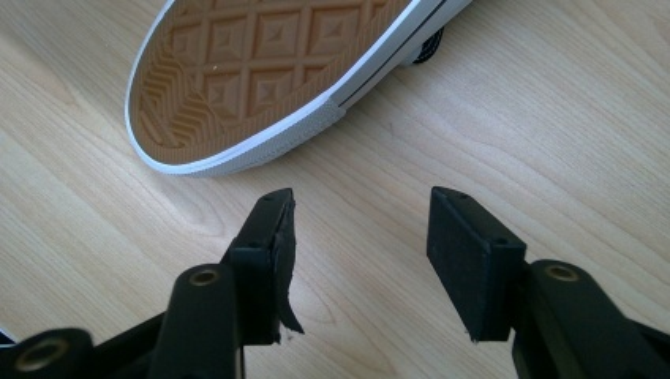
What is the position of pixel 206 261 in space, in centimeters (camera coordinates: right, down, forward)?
(-7.0, 3.9, 18.7)

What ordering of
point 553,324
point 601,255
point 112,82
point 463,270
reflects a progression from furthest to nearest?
point 112,82, point 601,255, point 463,270, point 553,324

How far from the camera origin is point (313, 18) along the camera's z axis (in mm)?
134

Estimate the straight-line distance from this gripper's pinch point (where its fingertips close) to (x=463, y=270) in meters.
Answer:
0.039

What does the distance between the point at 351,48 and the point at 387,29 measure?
0.015m

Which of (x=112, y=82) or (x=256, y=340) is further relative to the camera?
(x=112, y=82)

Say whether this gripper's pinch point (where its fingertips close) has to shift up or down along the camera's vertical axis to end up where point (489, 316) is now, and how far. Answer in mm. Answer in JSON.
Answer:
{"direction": "down", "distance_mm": 21}

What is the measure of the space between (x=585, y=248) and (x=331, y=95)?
0.508 ft

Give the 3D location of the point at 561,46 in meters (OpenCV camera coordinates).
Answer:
(0.125, -0.079, 0.188)

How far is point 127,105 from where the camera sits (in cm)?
16.8

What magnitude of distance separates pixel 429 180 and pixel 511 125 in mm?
54

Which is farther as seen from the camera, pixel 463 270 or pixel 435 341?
pixel 435 341

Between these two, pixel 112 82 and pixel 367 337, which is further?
pixel 112 82

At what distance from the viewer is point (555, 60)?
187 mm

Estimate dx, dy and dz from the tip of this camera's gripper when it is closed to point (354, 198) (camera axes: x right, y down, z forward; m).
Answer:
(0.002, -0.002, 0.074)

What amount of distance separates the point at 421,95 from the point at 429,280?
100 mm

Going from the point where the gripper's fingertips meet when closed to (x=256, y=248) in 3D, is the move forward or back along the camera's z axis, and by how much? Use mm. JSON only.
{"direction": "back", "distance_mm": 40}

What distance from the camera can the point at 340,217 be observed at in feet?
0.609

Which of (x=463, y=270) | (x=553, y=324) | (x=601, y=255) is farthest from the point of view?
(x=601, y=255)

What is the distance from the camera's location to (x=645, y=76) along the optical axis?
0.184 metres

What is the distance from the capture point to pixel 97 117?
0.199m

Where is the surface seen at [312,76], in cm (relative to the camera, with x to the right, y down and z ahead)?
(-0.9, -4.3, 13.1)

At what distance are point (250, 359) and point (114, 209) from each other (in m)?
0.113

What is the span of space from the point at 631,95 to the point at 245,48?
0.658 ft

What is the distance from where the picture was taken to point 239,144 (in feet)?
0.459

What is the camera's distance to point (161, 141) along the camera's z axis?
15.8 cm

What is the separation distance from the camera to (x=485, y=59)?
0.622 ft
